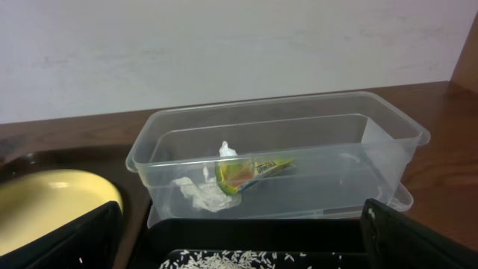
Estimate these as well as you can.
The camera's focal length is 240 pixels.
From the wrist camera, does the yellow plate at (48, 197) show up left or right of the gripper? left
How much farther forward along the approach axis is the yellow plate than the fingertips, in millimetres? Digits only. 212
